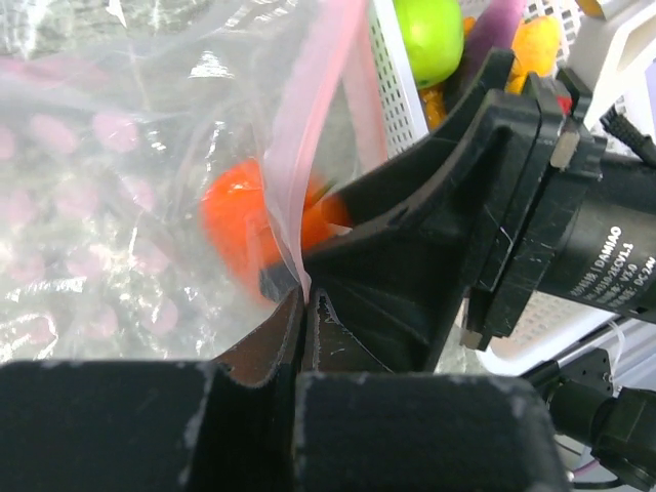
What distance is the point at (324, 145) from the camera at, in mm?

363 millimetres.

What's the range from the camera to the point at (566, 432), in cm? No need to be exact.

45 centimetres.

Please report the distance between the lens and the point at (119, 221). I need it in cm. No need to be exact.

30 centimetres.

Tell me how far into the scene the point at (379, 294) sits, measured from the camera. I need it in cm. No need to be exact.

14 centimetres.

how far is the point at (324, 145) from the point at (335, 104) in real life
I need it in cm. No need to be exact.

4 centimetres.

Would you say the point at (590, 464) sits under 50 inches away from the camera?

Yes.

